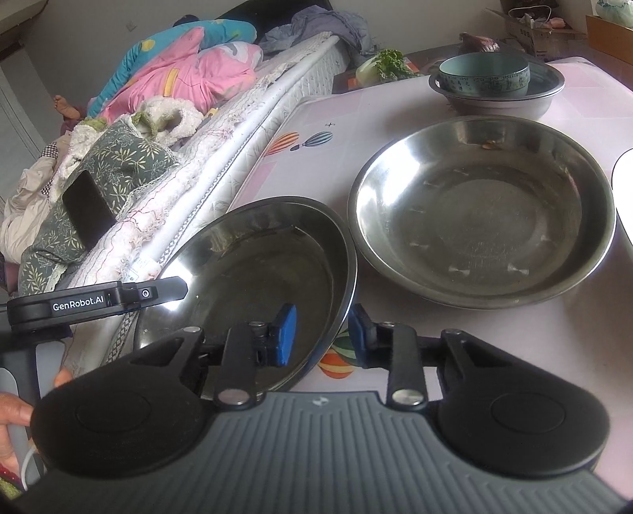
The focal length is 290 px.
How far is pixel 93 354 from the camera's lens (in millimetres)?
277

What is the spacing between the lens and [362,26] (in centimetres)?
126.9

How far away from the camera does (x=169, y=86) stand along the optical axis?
655 millimetres

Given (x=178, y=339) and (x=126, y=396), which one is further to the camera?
(x=178, y=339)

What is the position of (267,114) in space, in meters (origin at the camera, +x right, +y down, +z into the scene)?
(-0.127, -0.304, 0.661)

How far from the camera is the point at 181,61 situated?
69.5 cm

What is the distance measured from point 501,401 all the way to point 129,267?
38.4 cm

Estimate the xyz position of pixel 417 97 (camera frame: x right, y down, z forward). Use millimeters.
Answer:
(144, -212, 387)

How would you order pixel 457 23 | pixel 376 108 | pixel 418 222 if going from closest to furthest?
pixel 418 222
pixel 376 108
pixel 457 23

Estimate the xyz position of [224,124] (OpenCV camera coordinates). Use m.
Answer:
(-0.190, -0.231, 0.538)

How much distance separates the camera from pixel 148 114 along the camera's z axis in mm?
570

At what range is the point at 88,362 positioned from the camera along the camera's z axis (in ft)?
0.881

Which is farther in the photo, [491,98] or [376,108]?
[376,108]

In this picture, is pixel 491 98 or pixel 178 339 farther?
pixel 491 98

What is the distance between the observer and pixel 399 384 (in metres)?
0.060

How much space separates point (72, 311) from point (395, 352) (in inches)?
6.87

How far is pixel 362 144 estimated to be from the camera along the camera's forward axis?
1.139 feet

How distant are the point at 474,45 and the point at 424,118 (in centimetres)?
32.2

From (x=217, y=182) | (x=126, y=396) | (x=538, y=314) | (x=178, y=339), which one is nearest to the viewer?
(x=126, y=396)

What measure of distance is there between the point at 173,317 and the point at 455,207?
234mm

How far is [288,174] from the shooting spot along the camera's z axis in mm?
367

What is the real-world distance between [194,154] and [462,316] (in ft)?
1.524

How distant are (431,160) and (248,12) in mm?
1944
